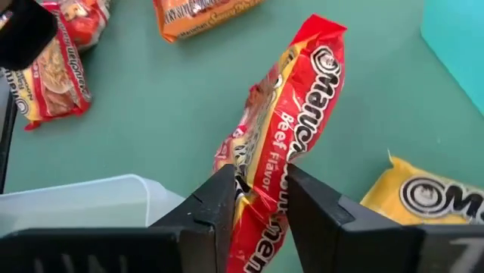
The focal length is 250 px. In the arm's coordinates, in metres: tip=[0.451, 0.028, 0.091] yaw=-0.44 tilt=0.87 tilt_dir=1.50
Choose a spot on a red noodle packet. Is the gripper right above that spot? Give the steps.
Red noodle packet: pixel (283, 152)
Going straight down, the gripper lands at: (265, 179)
Gap right in the picture ≈ 0.011 m
Gap up in the picture ≈ 0.006 m
Picture right, in the arm's axes = (cos(yaw), sin(yaw)) = (cos(-0.44), sin(-0.44)) = (0.905, -0.426)
Picture up, in the arm's axes = (-sin(yaw), cos(yaw)) = (0.426, 0.905)
Move = gap right × picture right + gap up × picture up = 0.011 × (0.905, -0.426) + 0.006 × (0.426, 0.905) = (0.013, 0.001) m
Target = tip + move = (0.451, 0.028) + (0.013, 0.001) = (0.464, 0.029) m
Length of the move = √(0.013² + 0.001²) = 0.013 m
Lined up (within 0.02 m)? 0.013 < 0.02, so yes
